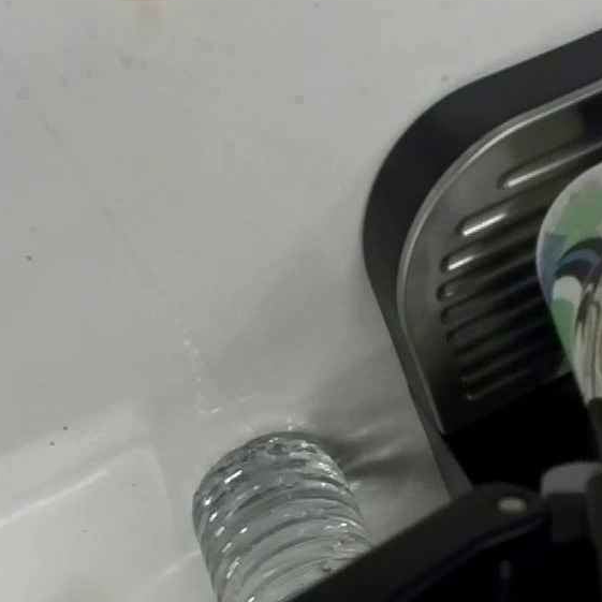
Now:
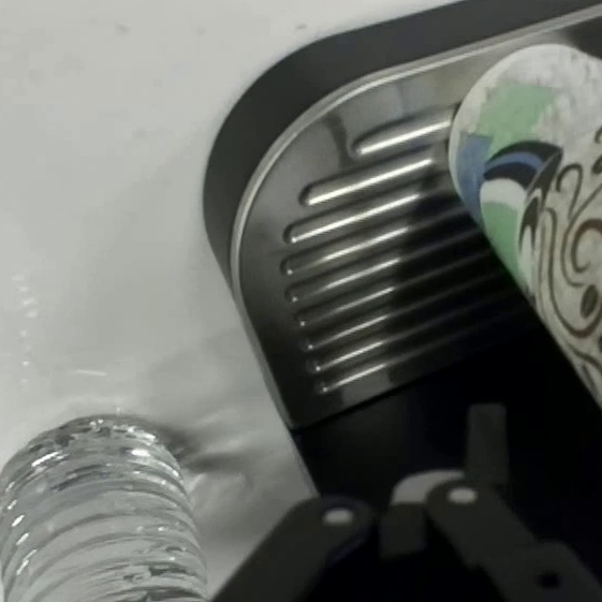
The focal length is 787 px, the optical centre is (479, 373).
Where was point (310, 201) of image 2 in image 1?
[465, 232]
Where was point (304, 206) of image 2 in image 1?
[460, 237]
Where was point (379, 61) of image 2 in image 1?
[509, 110]
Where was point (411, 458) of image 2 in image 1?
[555, 455]
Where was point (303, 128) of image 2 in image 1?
[457, 170]
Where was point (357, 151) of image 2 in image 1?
[505, 185]
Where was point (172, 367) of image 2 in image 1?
[333, 386]
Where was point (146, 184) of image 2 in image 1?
[315, 228]
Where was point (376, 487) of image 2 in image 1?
[525, 480]
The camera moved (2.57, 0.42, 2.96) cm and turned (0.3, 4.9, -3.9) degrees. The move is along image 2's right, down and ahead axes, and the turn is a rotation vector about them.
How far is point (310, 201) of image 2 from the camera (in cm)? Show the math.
Same point in image 1: (465, 232)
Lens distortion: small
Corrected for the turn = (465, 232) rotated by (-0.3, -4.9, 3.9) degrees = (407, 233)
Disparity in x = 407 - 310 = 97 px
Pixels from centre = 407 - 479 = -72 px
Depth = (focal length × move right - pixels from centre × move ahead) / disparity = (787 × 2.57 - (-72) × 2.96) / 97 = (2022.59 - (-213.12)) / 97 = 2235.71 / 97 = 23.0 cm
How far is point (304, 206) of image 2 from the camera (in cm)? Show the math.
Same point in image 1: (460, 237)
Lens distortion: small
Corrected for the turn = (460, 237) rotated by (-0.3, -4.9, 3.9) degrees = (402, 237)
Disparity in x = 402 - 304 = 98 px
Pixels from centre = 402 - 479 = -77 px
Depth = (focal length × move right - pixels from centre × move ahead) / disparity = (787 × 2.57 - (-77) × 2.96) / 98 = (2022.59 - (-227.92)) / 98 = 2250.51 / 98 = 23.0 cm
